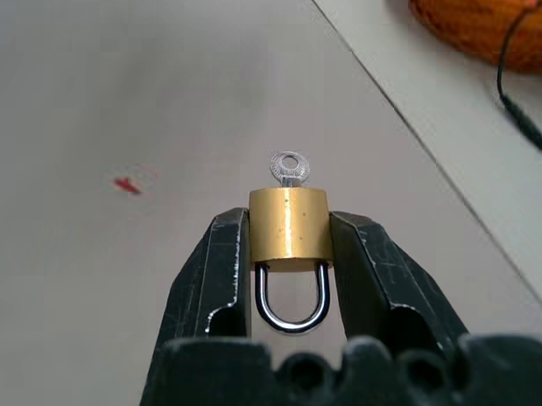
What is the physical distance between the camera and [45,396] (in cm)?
12.0

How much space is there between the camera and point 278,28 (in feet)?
1.024

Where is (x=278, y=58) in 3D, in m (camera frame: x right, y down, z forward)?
(0.006, -0.119, 0.285)

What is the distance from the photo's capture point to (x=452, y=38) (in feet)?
1.255

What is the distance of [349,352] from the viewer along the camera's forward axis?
56 mm

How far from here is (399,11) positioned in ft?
1.309

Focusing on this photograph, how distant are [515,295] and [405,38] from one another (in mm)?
276

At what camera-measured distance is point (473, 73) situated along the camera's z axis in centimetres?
35.5

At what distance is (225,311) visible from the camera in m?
0.062

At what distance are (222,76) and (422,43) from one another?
0.238m

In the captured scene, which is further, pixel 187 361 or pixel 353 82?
pixel 353 82

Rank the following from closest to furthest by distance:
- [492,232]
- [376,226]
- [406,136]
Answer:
[376,226], [492,232], [406,136]

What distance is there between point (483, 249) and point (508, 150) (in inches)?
4.78

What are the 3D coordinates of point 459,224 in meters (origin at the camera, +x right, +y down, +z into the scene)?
(0.123, 0.014, 0.228)

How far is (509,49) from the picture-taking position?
0.356m

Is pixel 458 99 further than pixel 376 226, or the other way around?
pixel 458 99

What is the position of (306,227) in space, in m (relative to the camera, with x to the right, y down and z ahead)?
(0.010, 0.007, 0.095)

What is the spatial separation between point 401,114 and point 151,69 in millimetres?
195

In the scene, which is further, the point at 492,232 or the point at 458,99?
the point at 458,99

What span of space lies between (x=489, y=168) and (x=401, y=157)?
0.079 m

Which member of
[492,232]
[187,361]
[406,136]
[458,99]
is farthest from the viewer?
[458,99]

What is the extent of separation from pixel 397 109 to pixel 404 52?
97mm

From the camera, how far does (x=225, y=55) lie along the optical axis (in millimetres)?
268
